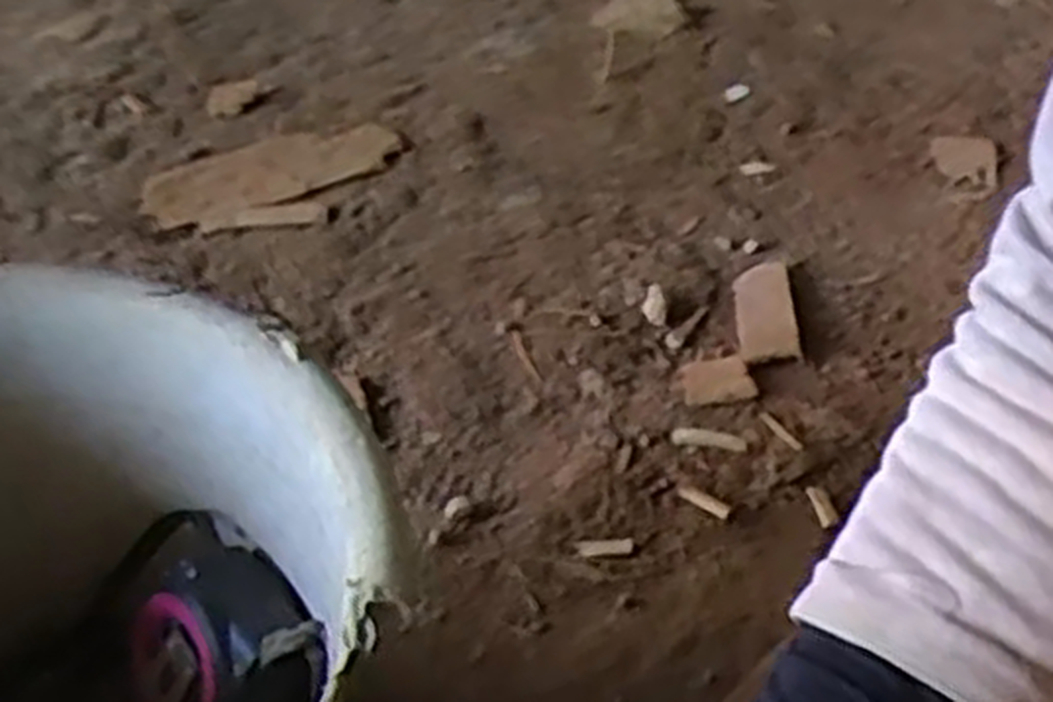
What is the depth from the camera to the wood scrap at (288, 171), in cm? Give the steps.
Edges: (142, 188), (402, 152)
True size across the view ~ 17.1 cm
Apparent size = sqrt((402 - 142)**2 + (188 - 152)**2) = 262 px
Focal length ~ 1280 px
Distance from the camera = focal length * true size / apparent size = 1280 * 17.1 / 262 = 83.5 cm
